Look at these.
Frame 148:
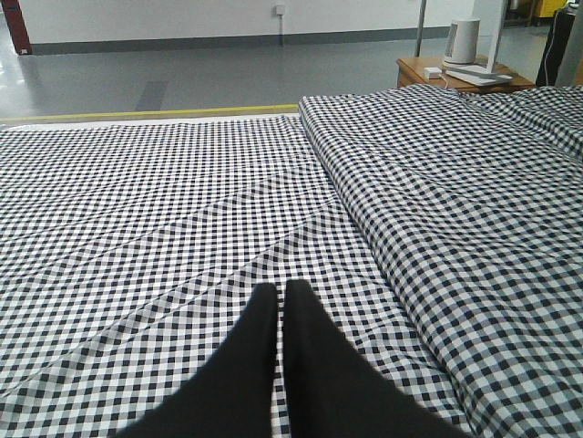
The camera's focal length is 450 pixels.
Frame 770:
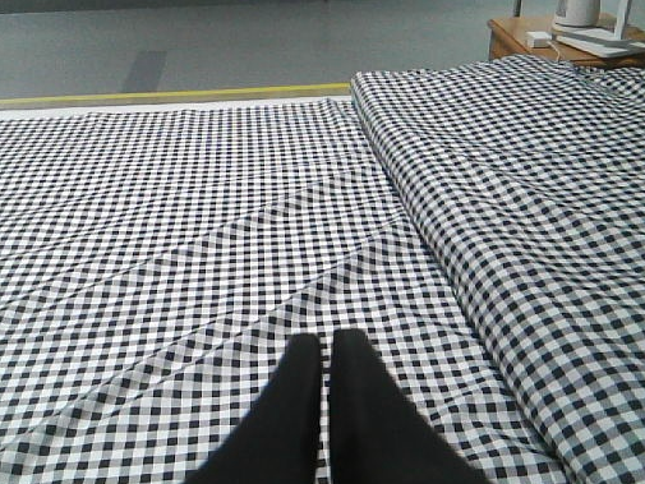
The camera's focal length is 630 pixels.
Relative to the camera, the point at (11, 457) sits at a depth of 61.9 centimetres.
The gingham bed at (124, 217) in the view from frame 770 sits 102.6 centimetres from the camera.
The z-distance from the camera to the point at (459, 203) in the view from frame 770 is 88.5 centimetres.
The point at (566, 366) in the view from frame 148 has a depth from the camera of 51.3 centimetres.
